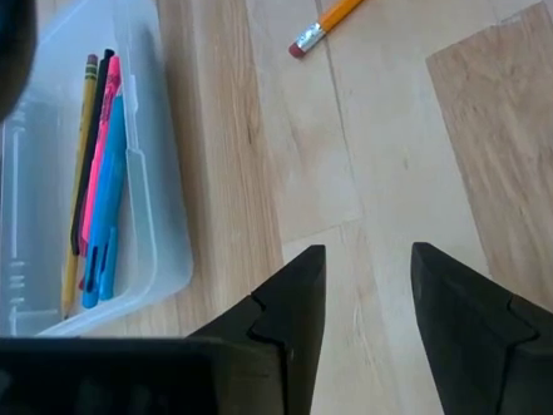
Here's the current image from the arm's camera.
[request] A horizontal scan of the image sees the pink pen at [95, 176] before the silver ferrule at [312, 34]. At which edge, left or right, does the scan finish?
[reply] right
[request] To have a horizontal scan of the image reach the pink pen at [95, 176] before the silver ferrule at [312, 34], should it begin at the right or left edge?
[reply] left
